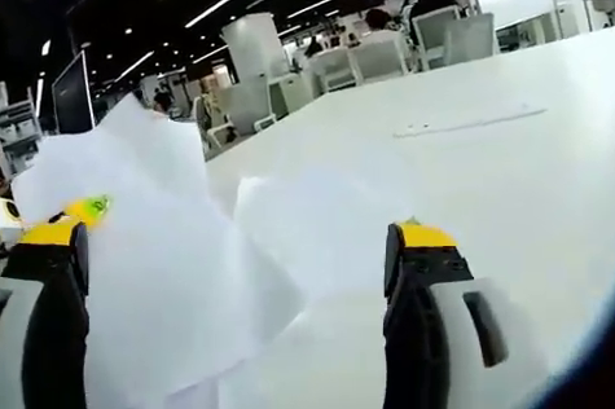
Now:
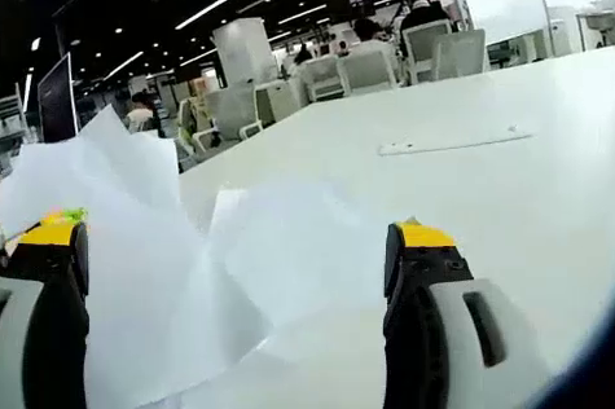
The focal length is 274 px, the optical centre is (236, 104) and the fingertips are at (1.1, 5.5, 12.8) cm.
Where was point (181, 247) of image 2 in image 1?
[208, 233]
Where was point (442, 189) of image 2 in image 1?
[458, 167]
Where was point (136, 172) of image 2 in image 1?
[160, 159]
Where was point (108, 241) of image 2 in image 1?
[133, 229]
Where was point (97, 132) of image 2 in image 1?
[118, 121]
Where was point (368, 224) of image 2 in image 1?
[388, 205]
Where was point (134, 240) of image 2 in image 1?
[160, 224]
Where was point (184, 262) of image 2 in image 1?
[211, 247]
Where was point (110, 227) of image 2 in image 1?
[135, 214]
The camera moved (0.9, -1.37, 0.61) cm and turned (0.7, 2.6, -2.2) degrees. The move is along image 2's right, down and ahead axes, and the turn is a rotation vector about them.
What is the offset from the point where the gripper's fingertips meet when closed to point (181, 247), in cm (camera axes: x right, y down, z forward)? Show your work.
Same point in image 1: (208, 233)
Lens distortion: too large to triangulate
Depth by eye ≈ 20.7 cm
Right of the camera ≈ -4.6 cm
Down from the camera ≈ 12.2 cm
Offset = (right, down, depth) - fingertips = (-4.6, 12.2, 20.7) - (1.1, 5.5, 12.8) = (-5.7, 6.7, 7.9) cm
Would the fingertips close on that exact spot? no
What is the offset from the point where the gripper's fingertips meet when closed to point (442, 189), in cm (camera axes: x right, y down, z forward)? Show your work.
Same point in image 1: (458, 167)
Lens distortion: too large to triangulate
Depth by eye ≈ 24.8 cm
Right of the camera ≈ 24.8 cm
Down from the camera ≈ 10.2 cm
Offset = (right, down, depth) - fingertips = (24.8, 10.2, 24.8) - (1.1, 5.5, 12.8) = (23.7, 4.7, 12.0) cm
Would the fingertips close on that exact spot? no
